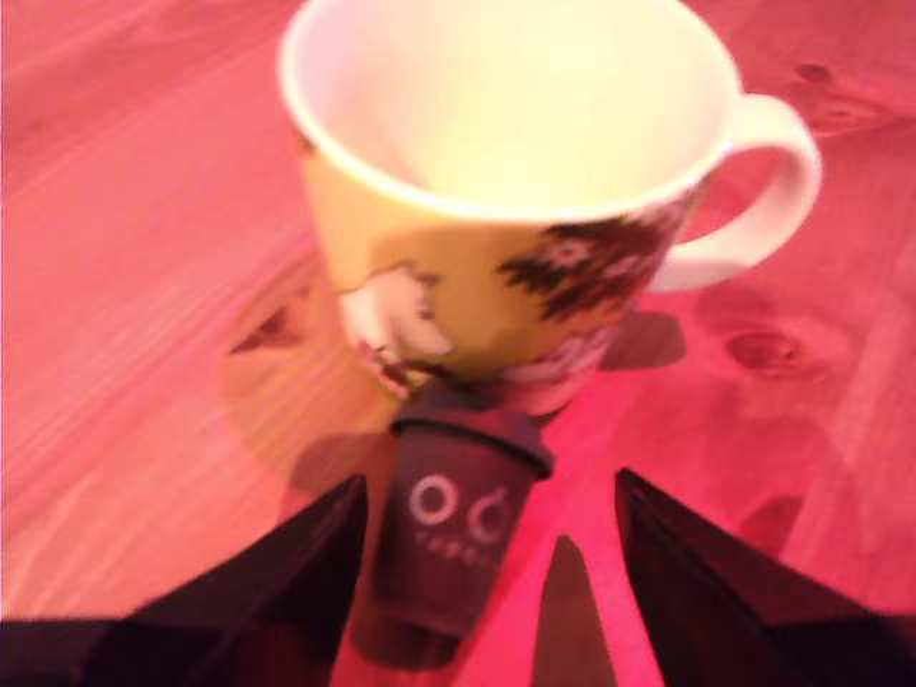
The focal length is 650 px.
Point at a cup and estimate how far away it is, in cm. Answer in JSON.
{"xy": [510, 158], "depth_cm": 17.0}
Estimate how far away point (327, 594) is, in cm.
10.8
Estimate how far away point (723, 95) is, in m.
0.120
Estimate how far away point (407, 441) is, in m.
0.135
